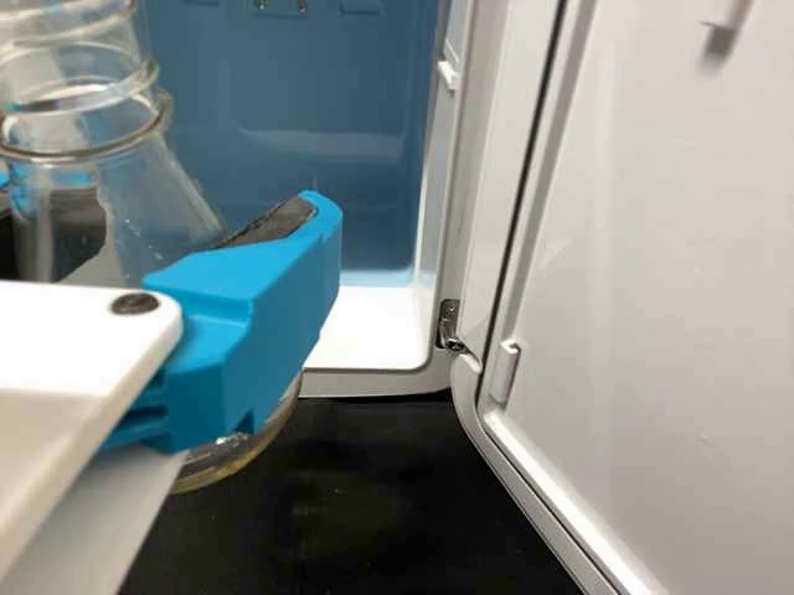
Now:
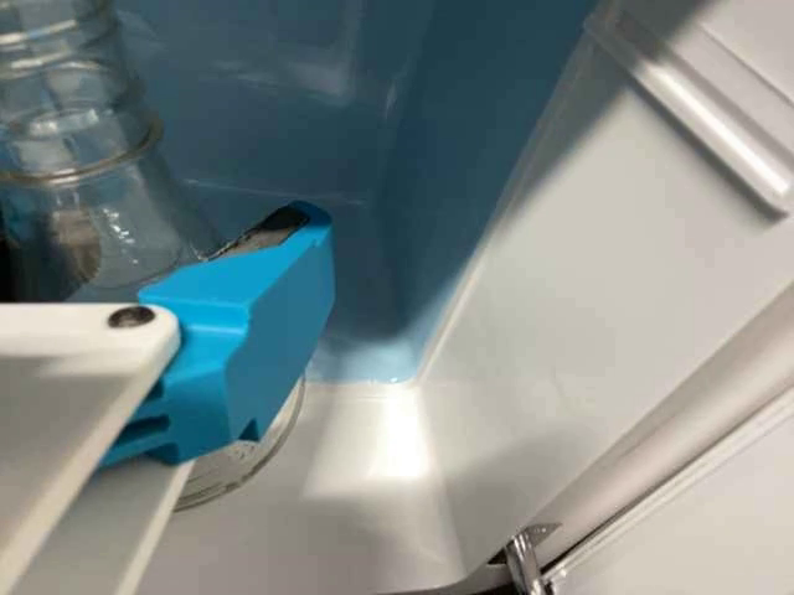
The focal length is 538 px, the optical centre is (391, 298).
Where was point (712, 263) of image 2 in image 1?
[446, 123]
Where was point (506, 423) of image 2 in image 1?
[429, 261]
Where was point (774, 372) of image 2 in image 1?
[452, 140]
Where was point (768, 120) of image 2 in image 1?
[445, 67]
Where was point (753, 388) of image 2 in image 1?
[451, 151]
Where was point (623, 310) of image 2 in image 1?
[439, 165]
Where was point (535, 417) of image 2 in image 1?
[433, 243]
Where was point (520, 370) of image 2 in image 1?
[430, 231]
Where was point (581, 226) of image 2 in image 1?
[434, 148]
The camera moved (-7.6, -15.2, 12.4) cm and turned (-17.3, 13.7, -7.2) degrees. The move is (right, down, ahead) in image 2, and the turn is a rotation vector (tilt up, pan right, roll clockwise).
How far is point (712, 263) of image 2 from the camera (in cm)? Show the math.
In image 1: (446, 123)
Lens distortion: small
With the camera's turn undone = (446, 123) rotated by (17.3, -13.7, 7.2) degrees = (351, -81)
Disparity in x = 351 − 712 = -361 px
Pixels from centre = 351 − 391 = -40 px
Depth = (focal length × move right − pixels from centre × move ahead) ÷ disparity = (538 × (-7.6) − (-40) × 12.4) ÷ (-361) = (-4088.8 − (-496)) ÷ (-361) = -3592.8 ÷ (-361) = 10.0 cm
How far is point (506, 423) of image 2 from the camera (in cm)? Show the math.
In image 1: (429, 261)
Lens distortion: small
With the camera's turn undone = (429, 261) rotated by (17.3, -13.7, 7.2) degrees = (313, 84)
Disparity in y = 84 − 423 = -339 px
Pixels from centre = 84 − 298 = -214 px
Depth = (focal length × move down − pixels from centre × move ahead) ÷ disparity = (538 × (-15.2) − (-214) × 12.4) ÷ (-339) = (-8177.6 − (-2653.6)) ÷ (-339) = -5524 ÷ (-339) = 16.3 cm
